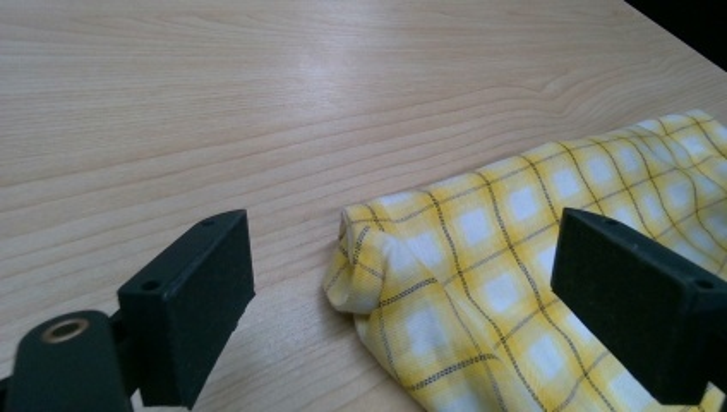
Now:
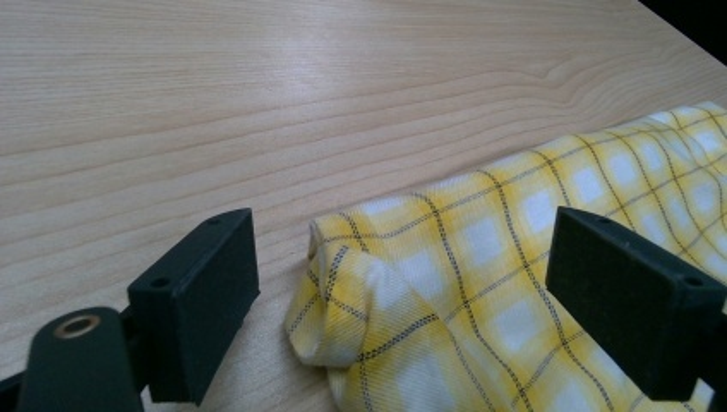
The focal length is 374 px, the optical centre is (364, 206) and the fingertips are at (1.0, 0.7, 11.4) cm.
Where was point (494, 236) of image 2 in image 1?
[484, 222]
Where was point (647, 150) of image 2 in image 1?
[624, 154]
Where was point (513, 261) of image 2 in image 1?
[499, 243]
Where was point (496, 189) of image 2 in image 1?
[486, 186]
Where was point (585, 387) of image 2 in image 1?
[557, 341]
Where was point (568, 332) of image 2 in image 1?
[545, 299]
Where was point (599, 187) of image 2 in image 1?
[576, 185]
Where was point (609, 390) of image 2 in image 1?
[577, 345]
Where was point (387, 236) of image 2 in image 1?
[398, 221]
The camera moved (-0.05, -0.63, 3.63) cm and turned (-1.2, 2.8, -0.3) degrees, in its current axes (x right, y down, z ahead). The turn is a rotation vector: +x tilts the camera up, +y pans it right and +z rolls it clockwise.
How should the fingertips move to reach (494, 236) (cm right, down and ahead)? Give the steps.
Same point in image 1: (484, 222)
Lens distortion: small
With the camera's turn undone = (484, 222) rotated by (1.2, -2.8, 0.3) degrees = (464, 215)
Disparity in x = 464 − 494 = -30 px
Pixels from centre = 464 − 364 = 100 px
Depth = (focal length × move right − pixels from centre × move ahead) / disparity = (374 × (-0.05) − 100 × 3.63) / (-30) = (-18.7 − 363) / (-30) = -381.7 / (-30) = 12.7 cm
Right of the camera = (x − centre x) × depth / focal length = (494 − 364) × 12.7 / 374 = 4.4 cm
Down from the camera = (y − centre y) × depth / focal length = (236 − 206) × 12.7 / 374 = 1.0 cm
From the fingertips = (right, down, depth) − fingertips = (4.4, 1.0, 12.7) − (1.0, 0.7, 11.4) = (3.4, 0.3, 1.3) cm
Between the fingers? maybe
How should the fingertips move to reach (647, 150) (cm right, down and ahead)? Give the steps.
Same point in image 1: (624, 154)
Lens distortion: small
With the camera's turn undone = (624, 154) rotated by (1.2, -2.8, 0.3) degrees = (599, 149)
Disparity in x = 599 − 647 = -48 px
Pixels from centre = 599 − 364 = 235 px
Depth = (focal length × move right − pixels from centre × move ahead) / disparity = (374 × (-0.05) − 235 × 3.63) / (-48) = (-18.7 − 853.05) / (-48) = -871.75 / (-48) = 18.2 cm
Right of the camera ≈ 14.0 cm
Down from the camera ≈ -2.8 cm
From the fingertips = (right, down, depth) − fingertips = (14.0, -2.8, 18.2) − (1.0, 0.7, 11.4) = (13.0, -3.5, 6.8) cm
Between the fingers? no
